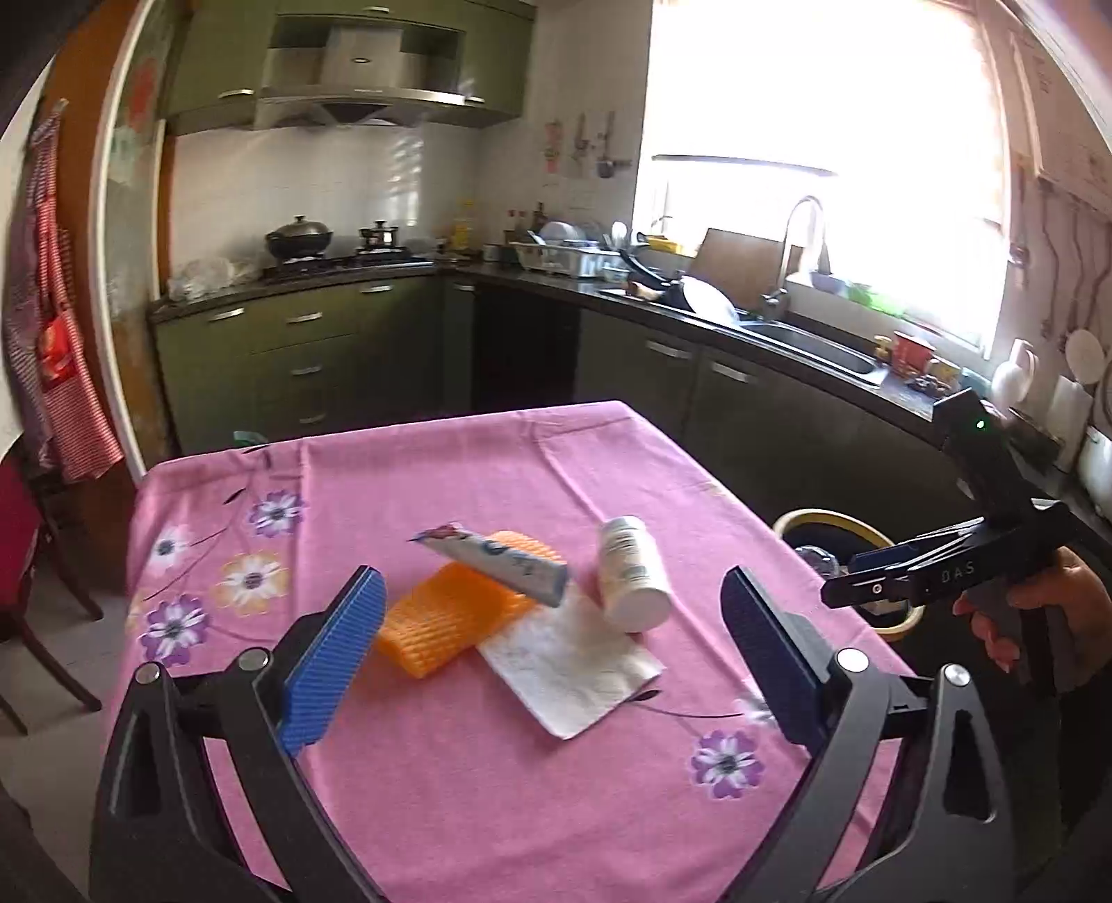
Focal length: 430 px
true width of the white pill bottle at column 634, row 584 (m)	0.045
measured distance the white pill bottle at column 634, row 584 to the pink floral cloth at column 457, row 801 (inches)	6.8
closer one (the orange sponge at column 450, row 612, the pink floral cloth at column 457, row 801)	pink floral cloth
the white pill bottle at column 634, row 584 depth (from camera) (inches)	10.4
